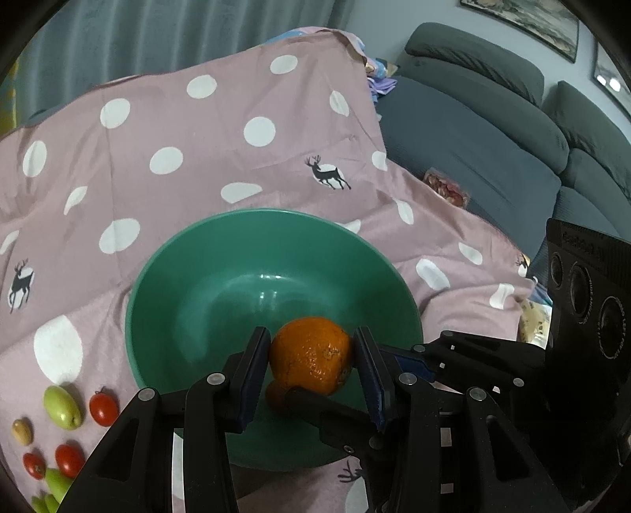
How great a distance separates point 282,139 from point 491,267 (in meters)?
0.531

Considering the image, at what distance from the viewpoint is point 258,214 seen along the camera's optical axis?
216mm

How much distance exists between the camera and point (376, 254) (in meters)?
0.205

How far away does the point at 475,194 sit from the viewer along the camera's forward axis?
1.568 feet

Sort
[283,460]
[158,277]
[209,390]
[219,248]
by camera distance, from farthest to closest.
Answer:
[219,248] > [158,277] > [283,460] > [209,390]

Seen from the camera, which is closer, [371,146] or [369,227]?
[369,227]

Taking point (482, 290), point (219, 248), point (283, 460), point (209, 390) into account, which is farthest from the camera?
point (482, 290)

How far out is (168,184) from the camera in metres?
0.338

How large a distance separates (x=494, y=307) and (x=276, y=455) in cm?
40.4

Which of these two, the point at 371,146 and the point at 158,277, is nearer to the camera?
the point at 158,277

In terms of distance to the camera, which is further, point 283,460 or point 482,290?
point 482,290

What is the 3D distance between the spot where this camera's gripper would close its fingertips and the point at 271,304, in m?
0.114

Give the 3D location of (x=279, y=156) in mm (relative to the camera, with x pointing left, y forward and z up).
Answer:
(70, 460, 233)

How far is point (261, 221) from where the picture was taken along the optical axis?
0.220 meters

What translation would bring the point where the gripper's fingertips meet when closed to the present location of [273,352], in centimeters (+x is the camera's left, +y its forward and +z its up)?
(1.9, -2.1, -0.5)

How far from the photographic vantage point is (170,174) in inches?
14.06

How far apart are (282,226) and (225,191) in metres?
0.191

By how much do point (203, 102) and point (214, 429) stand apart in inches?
21.83

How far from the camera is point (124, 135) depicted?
31.2 centimetres

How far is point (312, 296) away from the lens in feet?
0.818

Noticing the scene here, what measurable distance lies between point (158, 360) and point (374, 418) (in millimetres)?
144

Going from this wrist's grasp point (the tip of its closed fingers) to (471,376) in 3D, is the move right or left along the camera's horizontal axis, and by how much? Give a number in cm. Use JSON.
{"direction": "right", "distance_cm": 8.2}

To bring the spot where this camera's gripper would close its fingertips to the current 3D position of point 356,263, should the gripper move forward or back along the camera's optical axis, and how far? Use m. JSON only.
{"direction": "forward", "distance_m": 0.092}

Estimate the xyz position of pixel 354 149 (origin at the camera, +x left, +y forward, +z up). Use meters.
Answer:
(-0.092, 0.489, 0.267)

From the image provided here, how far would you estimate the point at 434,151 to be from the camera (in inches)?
20.25

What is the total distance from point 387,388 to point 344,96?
581mm

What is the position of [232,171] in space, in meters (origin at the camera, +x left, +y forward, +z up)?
(0.146, 0.399, 0.178)
